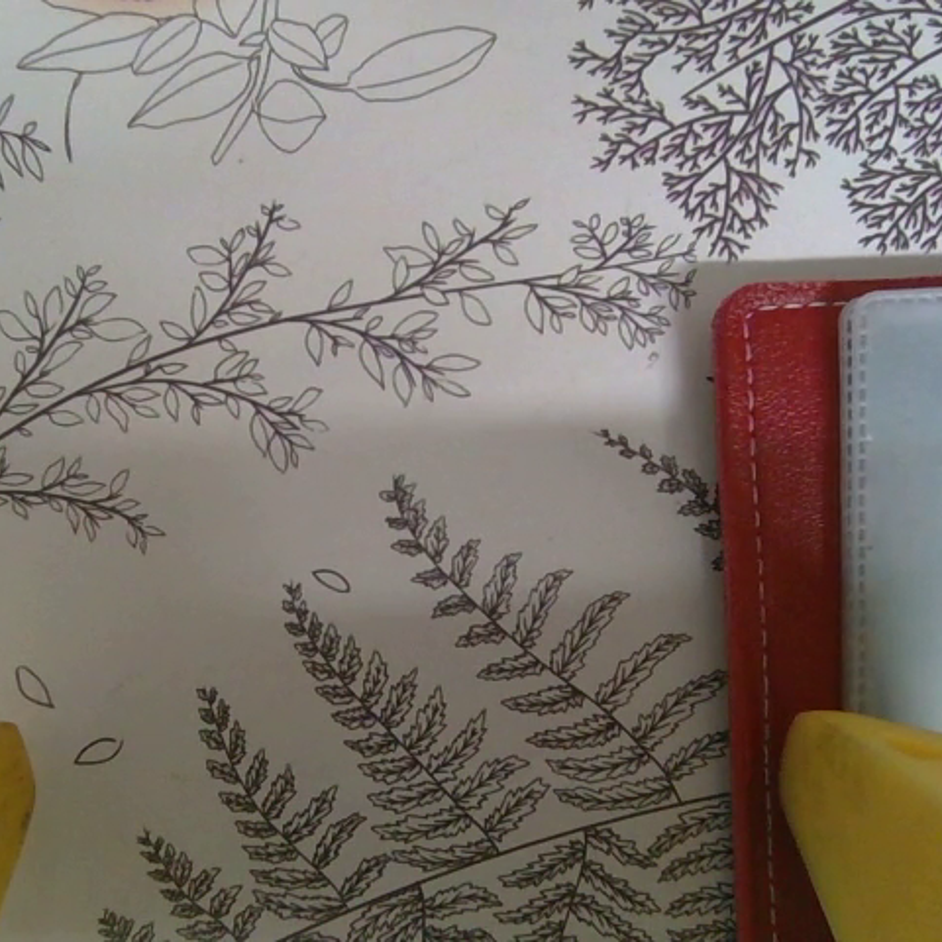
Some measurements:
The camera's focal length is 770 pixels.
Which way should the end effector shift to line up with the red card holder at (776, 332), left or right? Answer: right
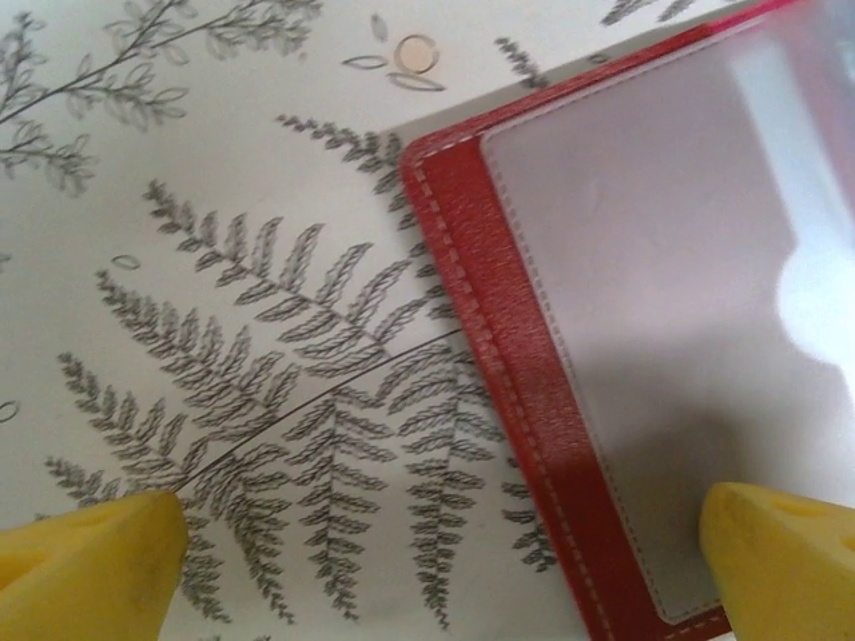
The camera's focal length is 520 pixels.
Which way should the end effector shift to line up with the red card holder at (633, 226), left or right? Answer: right
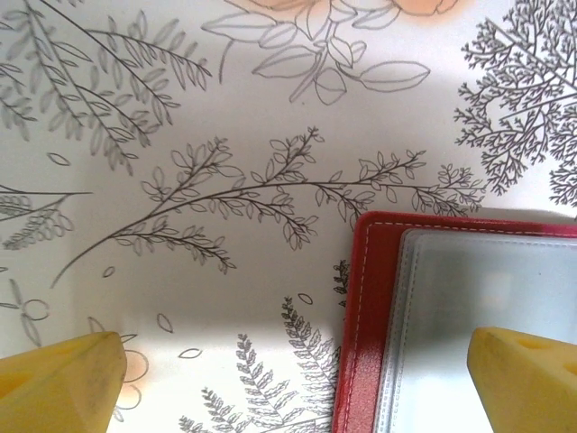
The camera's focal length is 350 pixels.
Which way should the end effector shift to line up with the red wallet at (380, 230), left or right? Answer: right
